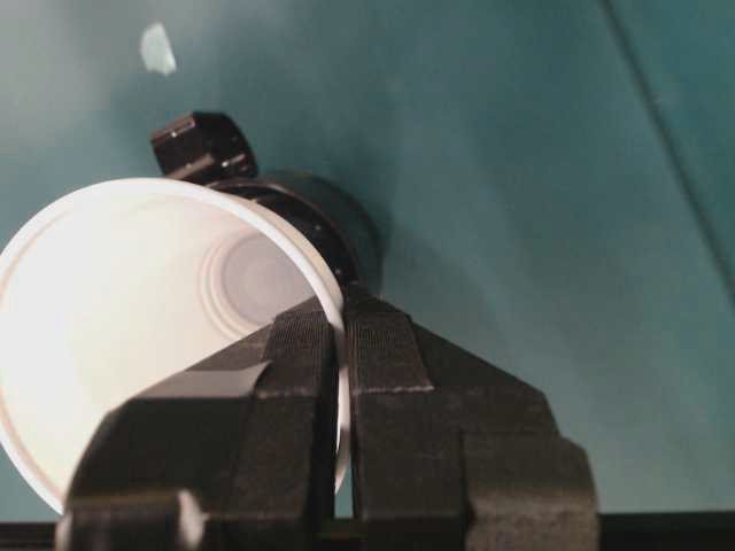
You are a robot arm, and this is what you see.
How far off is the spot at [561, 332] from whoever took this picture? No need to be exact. Approximately 297 mm.
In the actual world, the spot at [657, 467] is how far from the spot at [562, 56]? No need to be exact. Somewhere around 167 mm.
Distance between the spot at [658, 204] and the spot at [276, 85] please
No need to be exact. Roughly 154 mm in a straight line.
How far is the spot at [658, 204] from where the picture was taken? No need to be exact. Maybe 281 mm.
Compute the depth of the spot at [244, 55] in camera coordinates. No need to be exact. 292 mm or so.
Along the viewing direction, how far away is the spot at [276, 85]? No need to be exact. About 292 mm.
